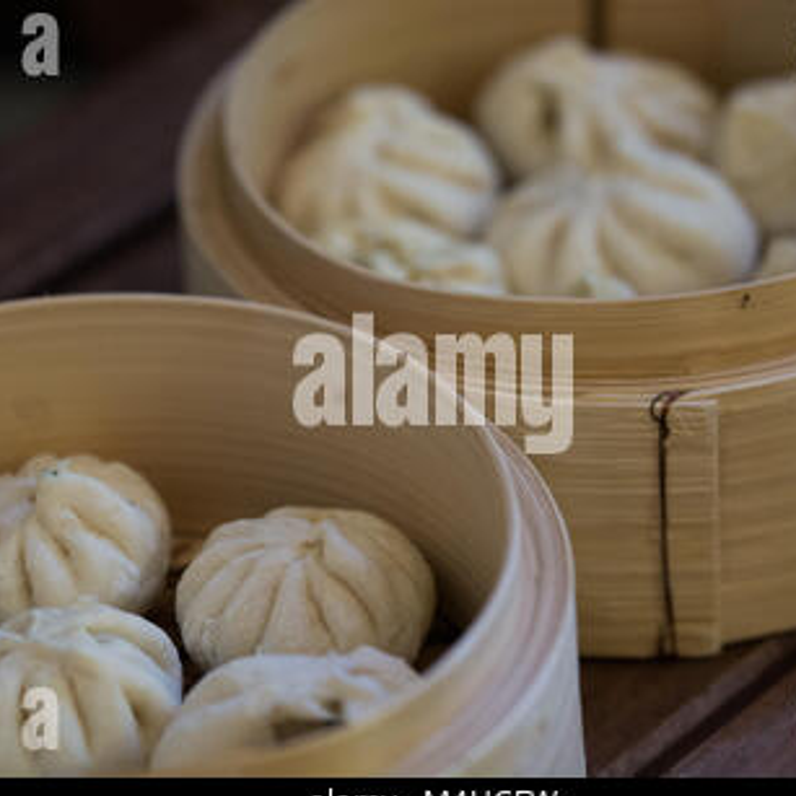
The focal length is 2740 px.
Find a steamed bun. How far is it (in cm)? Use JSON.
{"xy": [278, 701], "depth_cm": 57.1}
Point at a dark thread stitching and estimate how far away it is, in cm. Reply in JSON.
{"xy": [665, 553], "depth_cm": 68.8}
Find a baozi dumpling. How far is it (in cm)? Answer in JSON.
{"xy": [63, 662], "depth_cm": 60.7}
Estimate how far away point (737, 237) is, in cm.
75.8
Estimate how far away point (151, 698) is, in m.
0.61
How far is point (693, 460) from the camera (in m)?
0.67
